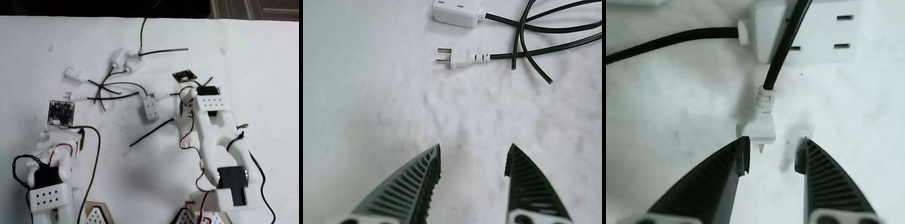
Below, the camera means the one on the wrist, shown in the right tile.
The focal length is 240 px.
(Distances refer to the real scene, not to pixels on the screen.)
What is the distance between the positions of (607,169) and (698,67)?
10.9cm

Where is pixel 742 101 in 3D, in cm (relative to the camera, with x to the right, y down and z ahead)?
(-0.8, -0.7, 14.5)

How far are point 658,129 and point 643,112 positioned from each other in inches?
0.56

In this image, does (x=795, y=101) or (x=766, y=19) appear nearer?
(x=766, y=19)

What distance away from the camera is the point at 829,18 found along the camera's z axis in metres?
0.10

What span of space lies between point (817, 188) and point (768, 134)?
0.187 ft

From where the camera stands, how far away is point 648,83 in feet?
0.47

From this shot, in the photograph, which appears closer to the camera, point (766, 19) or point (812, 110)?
point (766, 19)

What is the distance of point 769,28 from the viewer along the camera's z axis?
105 millimetres

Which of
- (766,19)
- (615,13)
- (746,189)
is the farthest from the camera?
(746,189)

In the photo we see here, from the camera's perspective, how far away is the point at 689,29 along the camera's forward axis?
0.418 feet

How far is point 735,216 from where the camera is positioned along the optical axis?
194 mm

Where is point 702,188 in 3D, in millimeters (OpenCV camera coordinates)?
(-20, 29, 93)

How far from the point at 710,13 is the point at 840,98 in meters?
0.08

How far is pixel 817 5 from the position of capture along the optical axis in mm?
98

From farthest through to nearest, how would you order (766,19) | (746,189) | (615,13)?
1. (746,189)
2. (615,13)
3. (766,19)

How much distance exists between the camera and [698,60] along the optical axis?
13.5cm

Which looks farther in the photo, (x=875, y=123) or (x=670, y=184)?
(x=670, y=184)

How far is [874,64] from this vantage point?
128 millimetres

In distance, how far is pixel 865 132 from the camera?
0.488ft

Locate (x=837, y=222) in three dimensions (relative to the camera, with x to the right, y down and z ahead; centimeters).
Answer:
(2.5, 3.4, 7.3)

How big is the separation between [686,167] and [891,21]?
0.15 metres

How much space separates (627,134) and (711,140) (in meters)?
0.06
